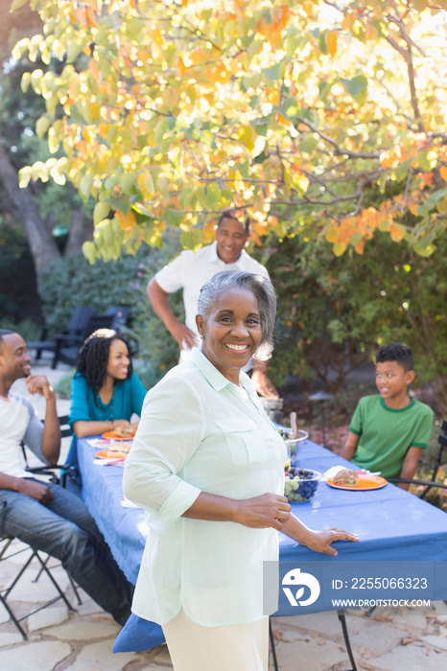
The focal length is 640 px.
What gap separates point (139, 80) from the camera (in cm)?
456

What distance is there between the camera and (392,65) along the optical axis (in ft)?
18.8

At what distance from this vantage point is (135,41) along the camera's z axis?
3.60m

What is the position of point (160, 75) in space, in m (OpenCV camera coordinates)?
(-0.42, -1.75, 4.34)

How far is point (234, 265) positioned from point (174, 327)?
547 millimetres

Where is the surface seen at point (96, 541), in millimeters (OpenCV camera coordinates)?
(-590, 956, 2994)

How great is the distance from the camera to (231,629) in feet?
4.98

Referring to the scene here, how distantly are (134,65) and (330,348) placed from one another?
4.21m

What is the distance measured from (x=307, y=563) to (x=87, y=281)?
13148 mm

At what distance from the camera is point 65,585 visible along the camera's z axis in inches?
142

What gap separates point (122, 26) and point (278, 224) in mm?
1734

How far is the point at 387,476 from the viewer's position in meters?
3.41

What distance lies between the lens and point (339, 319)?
6957mm

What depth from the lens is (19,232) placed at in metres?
18.3

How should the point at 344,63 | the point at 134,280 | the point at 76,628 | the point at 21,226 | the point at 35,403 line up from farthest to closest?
1. the point at 21,226
2. the point at 134,280
3. the point at 35,403
4. the point at 344,63
5. the point at 76,628

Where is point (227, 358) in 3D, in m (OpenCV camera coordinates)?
(0.01, 0.06, 1.61)

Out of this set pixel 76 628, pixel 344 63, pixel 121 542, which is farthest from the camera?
pixel 344 63

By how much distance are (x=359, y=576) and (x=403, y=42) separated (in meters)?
4.94

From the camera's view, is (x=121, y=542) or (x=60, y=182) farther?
(x=60, y=182)

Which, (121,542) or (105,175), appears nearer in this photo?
(121,542)

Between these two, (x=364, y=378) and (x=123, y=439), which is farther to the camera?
(x=364, y=378)

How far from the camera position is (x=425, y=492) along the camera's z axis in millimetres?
3219

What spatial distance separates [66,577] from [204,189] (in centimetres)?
235
